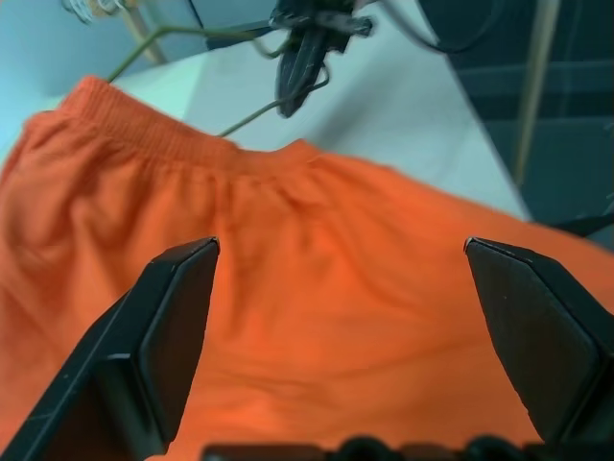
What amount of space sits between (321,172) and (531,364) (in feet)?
0.859

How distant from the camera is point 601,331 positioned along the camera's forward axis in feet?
0.202

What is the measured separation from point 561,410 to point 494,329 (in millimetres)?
24

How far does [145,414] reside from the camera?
6.5 centimetres

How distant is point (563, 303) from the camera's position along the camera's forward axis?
2.68 inches

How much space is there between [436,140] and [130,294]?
1.236 ft

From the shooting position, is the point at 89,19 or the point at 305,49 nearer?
the point at 305,49

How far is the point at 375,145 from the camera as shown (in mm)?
408

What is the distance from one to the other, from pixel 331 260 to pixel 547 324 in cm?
23.0

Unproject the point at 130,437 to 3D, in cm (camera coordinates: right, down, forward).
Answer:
(-3.0, 3.6, 6.5)

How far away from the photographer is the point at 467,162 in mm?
360

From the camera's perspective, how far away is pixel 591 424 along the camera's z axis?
0.207ft

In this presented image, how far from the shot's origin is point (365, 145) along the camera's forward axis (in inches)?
16.22

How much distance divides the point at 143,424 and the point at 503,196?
333 millimetres

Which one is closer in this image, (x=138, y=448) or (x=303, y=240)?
(x=138, y=448)

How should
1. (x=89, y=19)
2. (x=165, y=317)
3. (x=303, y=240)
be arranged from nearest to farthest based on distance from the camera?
(x=165, y=317) < (x=303, y=240) < (x=89, y=19)

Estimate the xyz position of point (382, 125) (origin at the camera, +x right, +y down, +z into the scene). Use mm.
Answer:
(88, -119, 431)

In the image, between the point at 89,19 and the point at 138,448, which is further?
the point at 89,19

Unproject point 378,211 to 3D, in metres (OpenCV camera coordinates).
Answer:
(0.060, -0.015, 0.310)

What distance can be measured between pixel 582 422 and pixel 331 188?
0.264 m

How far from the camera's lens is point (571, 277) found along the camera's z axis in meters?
0.075

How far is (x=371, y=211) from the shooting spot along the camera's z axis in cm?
31.0

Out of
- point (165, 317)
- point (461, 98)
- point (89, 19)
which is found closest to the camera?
point (165, 317)
